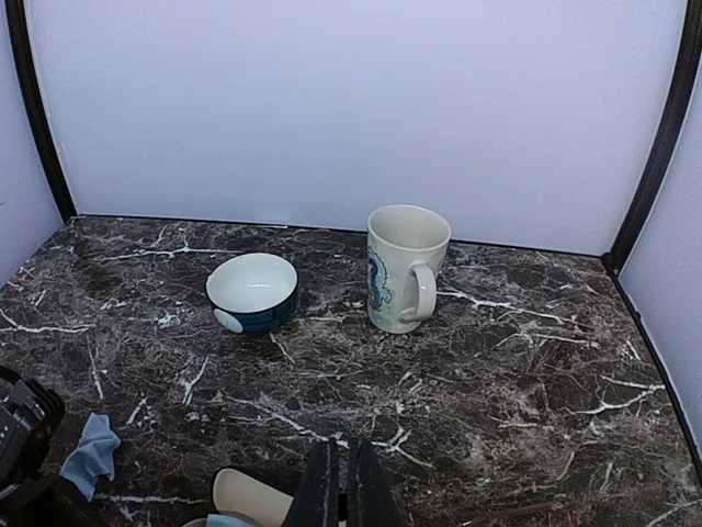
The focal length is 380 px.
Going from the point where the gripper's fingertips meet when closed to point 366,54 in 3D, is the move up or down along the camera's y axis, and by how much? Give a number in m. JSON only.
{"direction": "up", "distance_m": 0.357}

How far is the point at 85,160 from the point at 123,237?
0.214 m

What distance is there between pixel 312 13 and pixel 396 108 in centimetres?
19.2

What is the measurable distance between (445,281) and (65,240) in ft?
2.370

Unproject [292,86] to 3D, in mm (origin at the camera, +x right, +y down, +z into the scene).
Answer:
(-75, -273, 532)

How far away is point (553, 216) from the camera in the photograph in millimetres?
606

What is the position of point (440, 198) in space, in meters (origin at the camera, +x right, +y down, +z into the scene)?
(0.169, -0.112, 0.619)

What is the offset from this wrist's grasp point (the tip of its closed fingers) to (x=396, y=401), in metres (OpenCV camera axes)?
(0.060, 0.097, 0.295)

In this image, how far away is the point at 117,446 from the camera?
0.320 metres

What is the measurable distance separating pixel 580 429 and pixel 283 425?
33.6cm

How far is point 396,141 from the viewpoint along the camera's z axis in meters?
0.568

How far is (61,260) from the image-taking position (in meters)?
0.571

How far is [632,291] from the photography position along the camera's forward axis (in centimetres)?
58.1

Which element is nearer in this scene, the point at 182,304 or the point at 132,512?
the point at 132,512

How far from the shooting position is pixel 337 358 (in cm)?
43.6

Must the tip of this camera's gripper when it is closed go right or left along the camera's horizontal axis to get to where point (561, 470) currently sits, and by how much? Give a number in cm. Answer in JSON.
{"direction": "right", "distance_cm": 23.1}

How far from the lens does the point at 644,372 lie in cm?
39.5

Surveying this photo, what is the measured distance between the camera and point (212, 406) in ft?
1.231

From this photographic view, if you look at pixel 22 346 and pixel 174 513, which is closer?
pixel 174 513

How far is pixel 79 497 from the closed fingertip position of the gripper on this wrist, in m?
0.202

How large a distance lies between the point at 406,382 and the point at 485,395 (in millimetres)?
94

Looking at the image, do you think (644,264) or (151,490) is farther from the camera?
(644,264)

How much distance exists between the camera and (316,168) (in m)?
0.614

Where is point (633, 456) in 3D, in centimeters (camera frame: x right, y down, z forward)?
(33.8, 22.2, 30.4)

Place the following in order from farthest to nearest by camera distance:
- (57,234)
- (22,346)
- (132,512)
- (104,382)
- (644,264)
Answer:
(57,234) → (644,264) → (22,346) → (104,382) → (132,512)

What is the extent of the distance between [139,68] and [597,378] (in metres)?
0.846

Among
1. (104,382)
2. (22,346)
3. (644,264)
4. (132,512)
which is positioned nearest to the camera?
(132,512)
